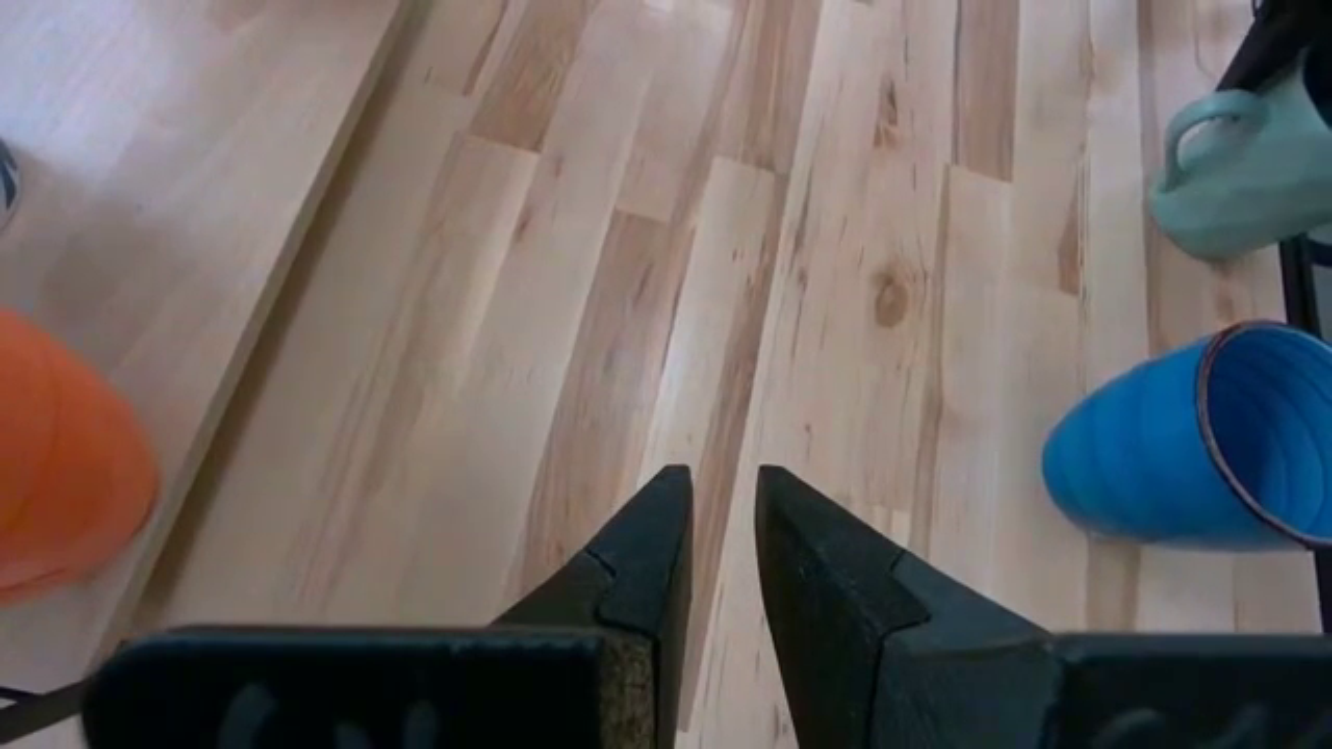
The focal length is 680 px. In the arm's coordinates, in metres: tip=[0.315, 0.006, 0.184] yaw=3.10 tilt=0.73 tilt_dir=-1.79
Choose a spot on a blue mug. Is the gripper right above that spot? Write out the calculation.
Blue mug: at (1187, 460)
Going straight down, the gripper lands at: (625, 585)
Gap right in the image ≈ 0.201 m
Gap up in the image ≈ 0.039 m
Image right, in the arm's axes = (cos(yaw), sin(yaw)) = (cos(3.10), sin(3.10)) = (-0.999, 0.042)
Image up, in the arm's axes = (-sin(yaw), cos(yaw)) = (-0.042, -0.999)
Move = gap right · image right + gap up · image up = 0.201 · (-0.999, 0.042) + 0.039 · (-0.042, -0.999) = (-0.202, -0.031) m
Goal = tip + move = (0.315, 0.006) + (-0.202, -0.031) = (0.113, -0.025) m
Distance to move = √((-0.202)² + (-0.031)²) = 0.204 m
Lined up (within 0.02 m)? 0.204 ≥ 0.02, so no
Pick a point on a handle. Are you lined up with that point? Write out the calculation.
Handle: at (1233, 105)
Going straight down, the gripper lands at: (625, 585)
Gap right in the image ≈ 0.302 m
Gap up in the image ≈ 0.236 m
Image right, in the arm's axes = (cos(yaw), sin(yaw)) = (cos(3.10), sin(3.10)) = (-0.999, 0.042)
Image up, in the arm's axes = (-sin(yaw), cos(yaw)) = (-0.042, -0.999)
Move = gap right · image right + gap up · image up = 0.302 · (-0.999, 0.042) + 0.236 · (-0.042, -0.999) = (-0.312, -0.223) m
Goal = tip + move = (0.315, 0.006) + (-0.312, -0.223) = (0.003, -0.217) m
Distance to move = √((-0.312)² + (-0.223)²) = 0.384 m
Lined up (within 0.02 m)? 0.384 ≥ 0.02, so no
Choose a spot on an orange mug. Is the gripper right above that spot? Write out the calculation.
Orange mug: at (75, 456)
Going straight down, the gripper lands at: (625, 585)
Gap right in the image ≈ -0.157 m
Gap up in the image ≈ 0.022 m
Image right, in the arm's axes = (cos(yaw), sin(yaw)) = (cos(3.10), sin(3.10)) = (-0.999, 0.042)
Image up, in the arm's axes = (-sin(yaw), cos(yaw)) = (-0.042, -0.999)
Move = gap right · image right + gap up · image up = -0.157 · (-0.999, 0.042) + 0.022 · (-0.042, -0.999) = (0.156, -0.029) m
Goal = tip + move = (0.315, 0.006) + (0.156, -0.029) = (0.471, -0.023) m
Distance to move = √(0.156² + (-0.029)²) = 0.159 m
Lined up (within 0.02 m)? 0.159 ≥ 0.02, so no
